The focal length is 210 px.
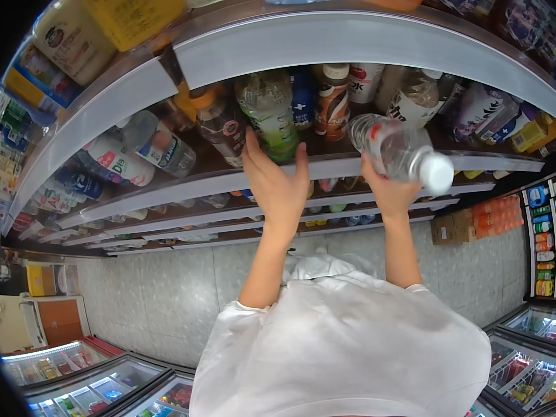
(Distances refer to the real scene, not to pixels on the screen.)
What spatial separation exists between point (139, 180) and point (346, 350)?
0.465m

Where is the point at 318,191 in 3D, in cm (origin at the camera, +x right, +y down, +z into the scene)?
(12.5, -5.2, 65.8)

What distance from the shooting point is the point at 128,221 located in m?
0.802

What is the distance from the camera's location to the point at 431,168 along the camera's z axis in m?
0.142

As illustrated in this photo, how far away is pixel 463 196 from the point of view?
841mm

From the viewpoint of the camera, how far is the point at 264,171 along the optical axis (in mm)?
266

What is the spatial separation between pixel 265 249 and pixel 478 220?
1.179 metres

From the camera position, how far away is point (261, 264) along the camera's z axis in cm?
33.8

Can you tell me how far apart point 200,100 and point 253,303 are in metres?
0.330

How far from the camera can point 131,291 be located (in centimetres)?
169.2

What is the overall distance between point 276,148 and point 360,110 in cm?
19.5

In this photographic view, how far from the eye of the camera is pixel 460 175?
0.624m

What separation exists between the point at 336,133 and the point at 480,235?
1126 mm

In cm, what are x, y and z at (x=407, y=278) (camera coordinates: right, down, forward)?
(22.6, 12.3, 31.1)

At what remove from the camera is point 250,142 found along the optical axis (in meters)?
0.265

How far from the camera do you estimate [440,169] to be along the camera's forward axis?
0.458ft

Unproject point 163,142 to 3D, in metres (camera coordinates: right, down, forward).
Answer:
(-0.183, -0.105, 0.293)
